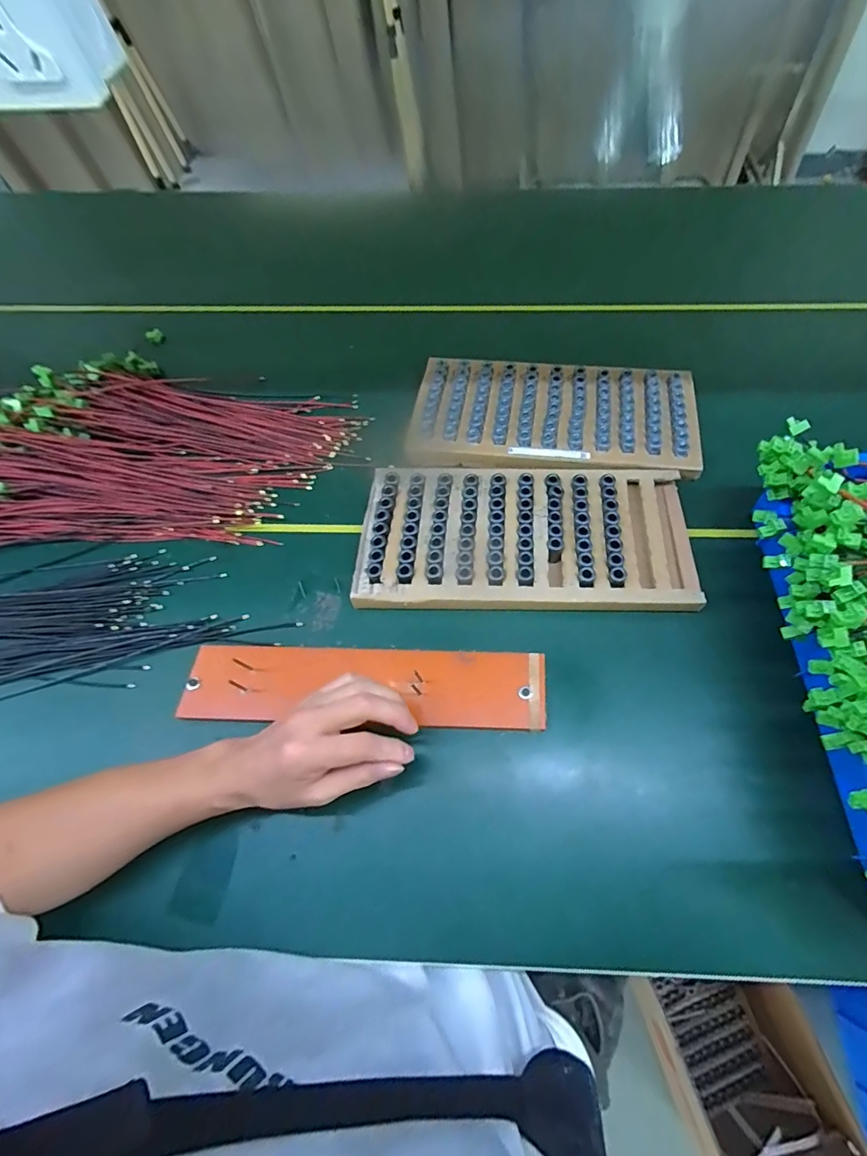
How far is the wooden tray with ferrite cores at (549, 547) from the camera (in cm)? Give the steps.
Edges: (359, 536), (690, 540)
Actual span ≈ 36.7 cm
Span in the image = √((690 - 359)² + (540 - 536)²) = 331 px
Focal length ≈ 450 px
Depth = focal length · actual span / span in the image = 450 · 36.7 / 331 = 49.9 cm
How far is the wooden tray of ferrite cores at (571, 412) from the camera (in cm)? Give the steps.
Edges: (412, 410), (698, 425)
Actual span ≈ 37.3 cm
Span in the image = √((698 - 412)² + (425 - 410)²) = 286 px
Depth = focal length · actual span / span in the image = 450 · 37.3 / 286 = 58.7 cm
